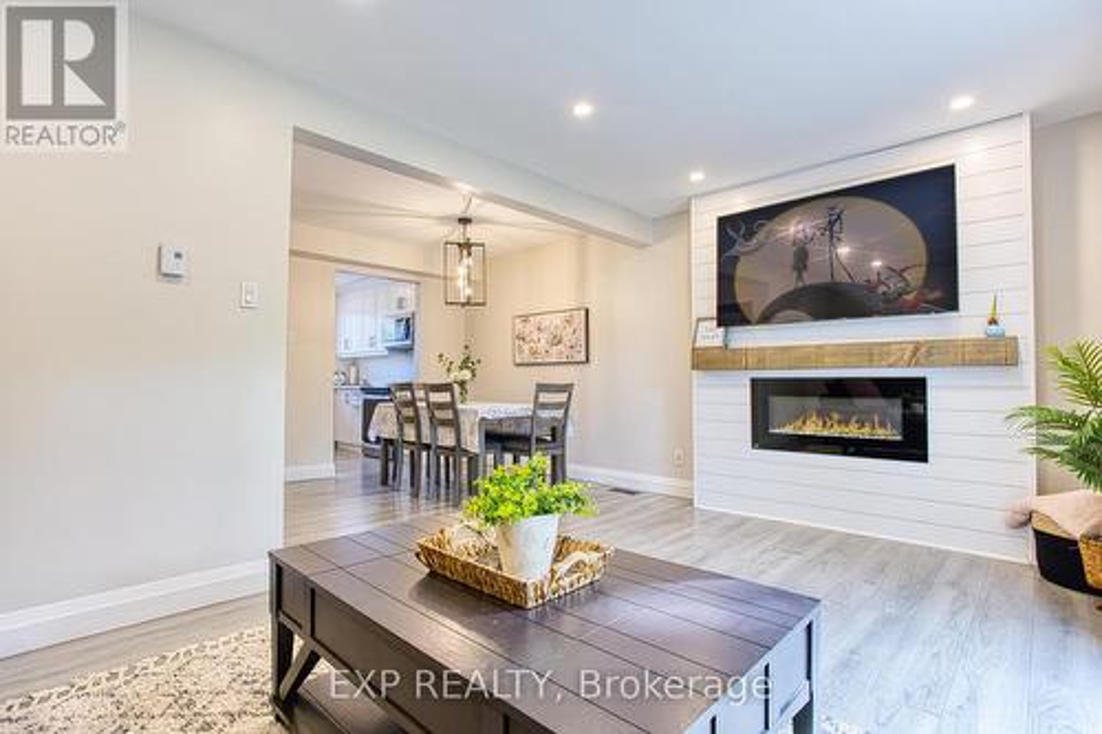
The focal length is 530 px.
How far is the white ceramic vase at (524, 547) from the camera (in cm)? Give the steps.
Opposite edges: (528, 517), (528, 581)
True span ≈ 15.1 cm
Span in pixels = 581 − 517 = 64 px
Distance from the camera = focal length × true span / span in pixels = 530 × 15.1 / 64 = 125.0 cm
